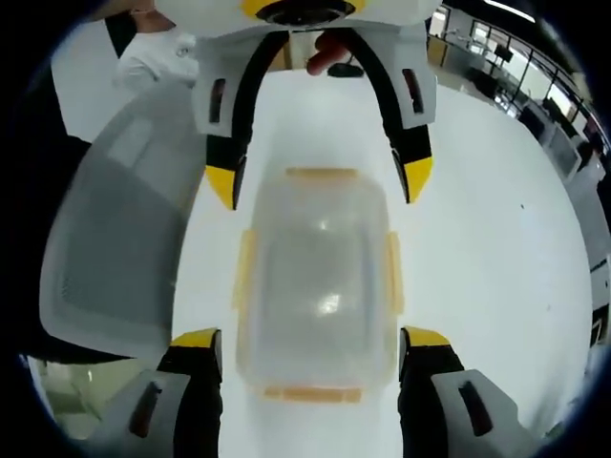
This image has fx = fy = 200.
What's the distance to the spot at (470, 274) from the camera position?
0.189 metres

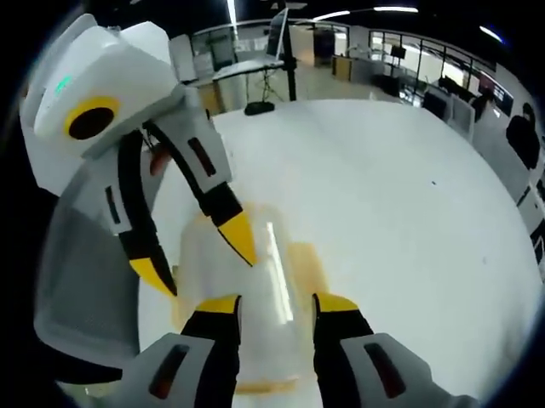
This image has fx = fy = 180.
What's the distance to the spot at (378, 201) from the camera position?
0.262 metres

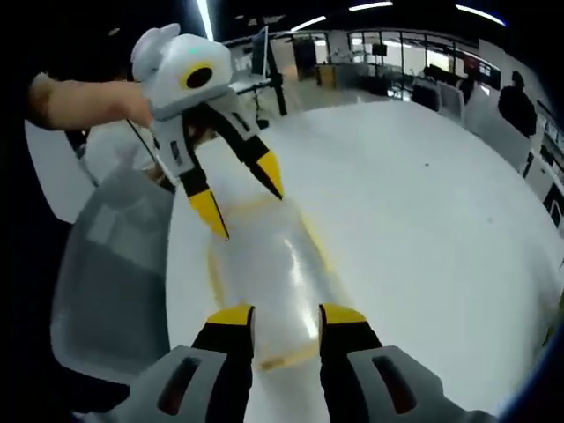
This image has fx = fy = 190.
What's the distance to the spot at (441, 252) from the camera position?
0.202 metres

